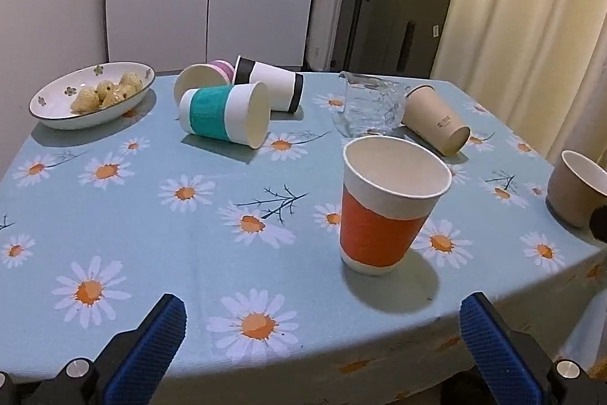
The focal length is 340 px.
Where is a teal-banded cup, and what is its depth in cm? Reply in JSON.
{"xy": [235, 115], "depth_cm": 33.6}
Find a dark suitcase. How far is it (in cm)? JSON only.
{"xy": [392, 18], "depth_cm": 115.6}
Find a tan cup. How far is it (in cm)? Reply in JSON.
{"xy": [429, 115], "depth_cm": 42.3}
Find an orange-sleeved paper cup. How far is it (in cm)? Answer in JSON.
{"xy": [395, 180], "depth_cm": 26.1}
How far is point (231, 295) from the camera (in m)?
0.234
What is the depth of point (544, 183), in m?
0.434
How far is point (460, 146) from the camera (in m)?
0.436
